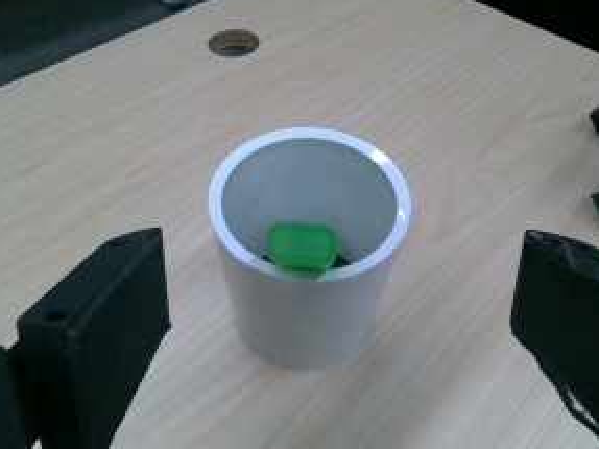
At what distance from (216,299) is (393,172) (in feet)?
0.432

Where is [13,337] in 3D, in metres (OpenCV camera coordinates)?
(-0.160, 0.063, 0.252)

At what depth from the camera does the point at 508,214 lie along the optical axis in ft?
1.033

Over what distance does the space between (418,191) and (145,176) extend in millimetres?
198

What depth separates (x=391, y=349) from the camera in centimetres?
25.2

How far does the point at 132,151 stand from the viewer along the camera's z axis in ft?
1.140

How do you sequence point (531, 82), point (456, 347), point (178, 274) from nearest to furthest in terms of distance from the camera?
point (456, 347), point (178, 274), point (531, 82)

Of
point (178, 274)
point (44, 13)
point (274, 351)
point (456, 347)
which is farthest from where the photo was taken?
point (44, 13)

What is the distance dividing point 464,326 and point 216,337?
14.3 cm

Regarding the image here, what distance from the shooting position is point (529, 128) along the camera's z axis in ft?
1.222

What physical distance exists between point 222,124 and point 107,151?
3.57 inches

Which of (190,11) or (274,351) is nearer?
(274,351)

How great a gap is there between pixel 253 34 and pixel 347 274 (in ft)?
1.169

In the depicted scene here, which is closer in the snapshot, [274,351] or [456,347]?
[274,351]

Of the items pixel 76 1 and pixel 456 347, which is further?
pixel 76 1

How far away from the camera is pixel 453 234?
303 mm

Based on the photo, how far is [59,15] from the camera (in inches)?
65.24

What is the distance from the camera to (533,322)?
0.092 m

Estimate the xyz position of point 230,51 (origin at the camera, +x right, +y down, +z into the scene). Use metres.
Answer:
(-0.067, -0.168, 0.442)

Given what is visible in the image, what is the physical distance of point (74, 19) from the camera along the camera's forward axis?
164.0 centimetres

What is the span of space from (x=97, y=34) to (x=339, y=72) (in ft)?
4.862

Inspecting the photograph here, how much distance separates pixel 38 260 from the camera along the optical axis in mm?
284

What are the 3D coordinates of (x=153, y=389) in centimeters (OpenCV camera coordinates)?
(-7.7, 8.7, 23.6)
